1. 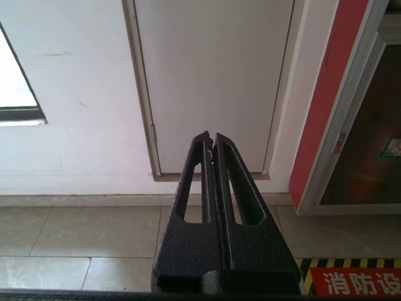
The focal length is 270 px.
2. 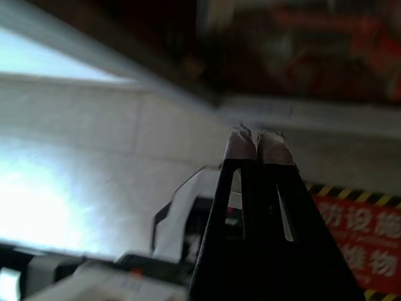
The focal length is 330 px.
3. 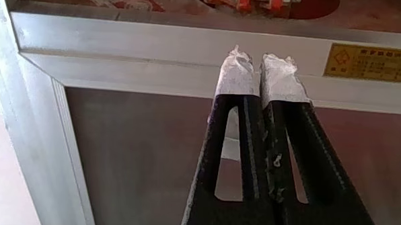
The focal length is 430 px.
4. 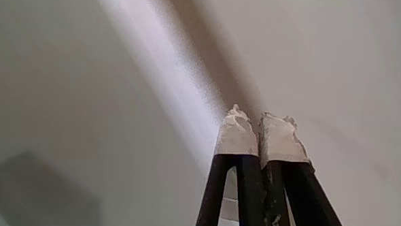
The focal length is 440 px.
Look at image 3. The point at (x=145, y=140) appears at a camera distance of 46.6cm.
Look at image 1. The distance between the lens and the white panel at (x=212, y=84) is 103.9cm.
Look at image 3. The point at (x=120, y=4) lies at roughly 40.6cm from the camera.
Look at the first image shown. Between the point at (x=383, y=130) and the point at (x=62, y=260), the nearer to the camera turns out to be the point at (x=383, y=130).
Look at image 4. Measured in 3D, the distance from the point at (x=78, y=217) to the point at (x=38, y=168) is 8.3cm.
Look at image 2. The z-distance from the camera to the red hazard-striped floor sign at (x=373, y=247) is 117.5cm.
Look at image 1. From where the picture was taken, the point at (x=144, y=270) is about 117.9cm away.
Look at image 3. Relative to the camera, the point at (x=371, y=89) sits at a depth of 38.6cm.
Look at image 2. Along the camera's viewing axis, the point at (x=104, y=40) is 19.7cm out.
